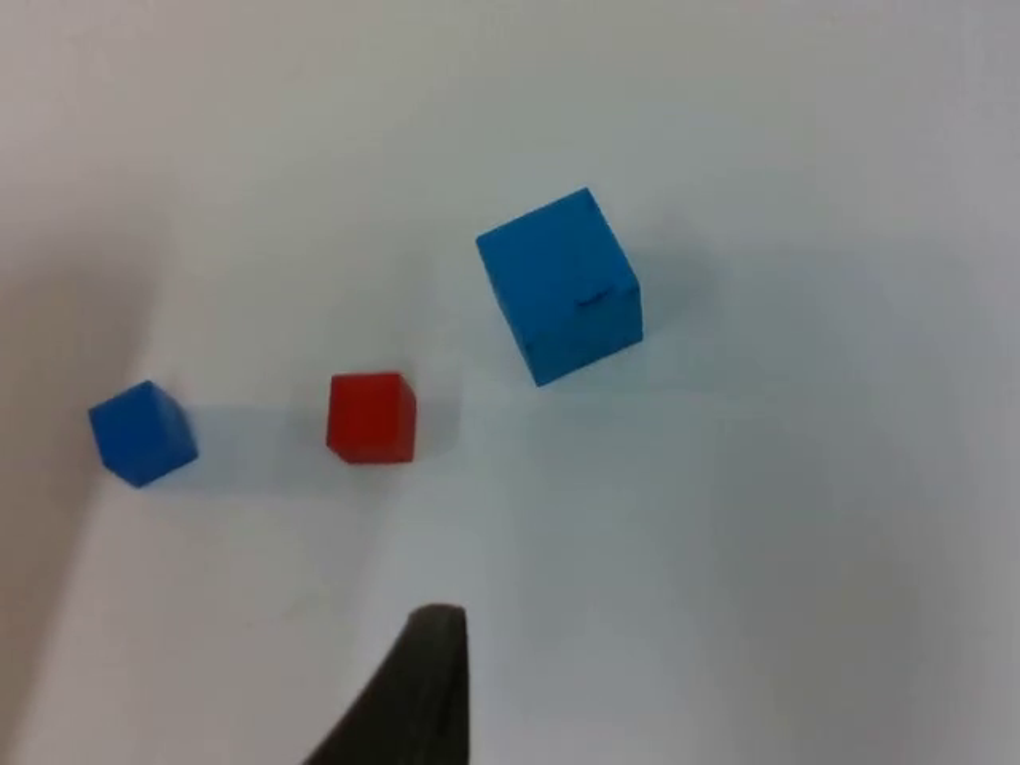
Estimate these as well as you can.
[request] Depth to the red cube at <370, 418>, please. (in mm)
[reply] approximately 385 mm
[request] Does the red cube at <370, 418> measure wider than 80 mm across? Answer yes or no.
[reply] no
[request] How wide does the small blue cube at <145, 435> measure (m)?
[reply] approximately 0.041 m
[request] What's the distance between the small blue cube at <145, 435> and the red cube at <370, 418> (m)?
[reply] approximately 0.094 m
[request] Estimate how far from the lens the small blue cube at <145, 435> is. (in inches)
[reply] approximately 15.7 in
